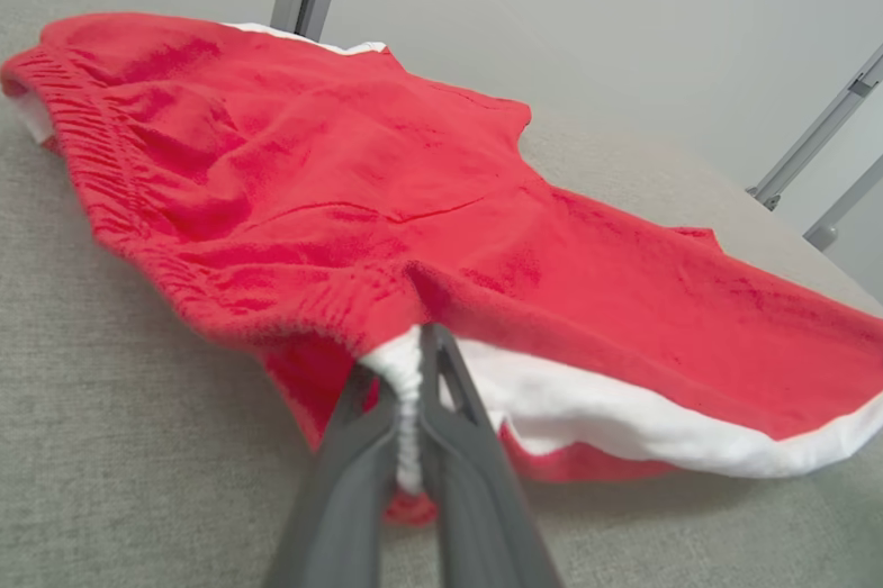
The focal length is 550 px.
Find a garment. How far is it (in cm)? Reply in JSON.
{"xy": [334, 177], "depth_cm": 21.9}
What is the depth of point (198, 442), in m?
0.145
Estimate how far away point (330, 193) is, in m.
0.207
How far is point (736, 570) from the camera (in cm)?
19.5
